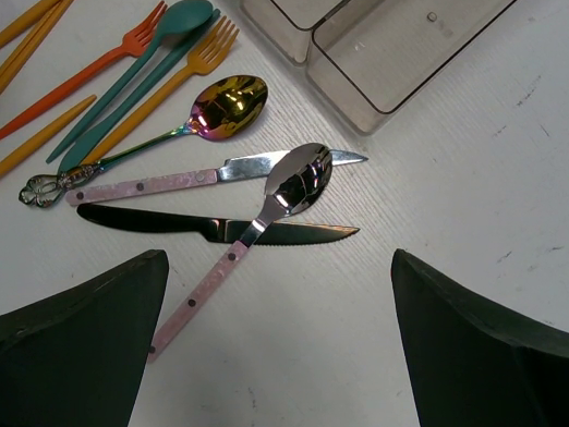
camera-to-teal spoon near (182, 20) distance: 0.319m
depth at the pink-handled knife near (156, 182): 0.336m
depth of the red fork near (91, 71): 0.338m
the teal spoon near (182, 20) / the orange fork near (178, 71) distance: 0.041m
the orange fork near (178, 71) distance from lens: 0.345m
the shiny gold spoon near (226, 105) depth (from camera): 0.318m
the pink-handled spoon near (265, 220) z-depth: 0.336m
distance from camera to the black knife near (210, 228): 0.335m
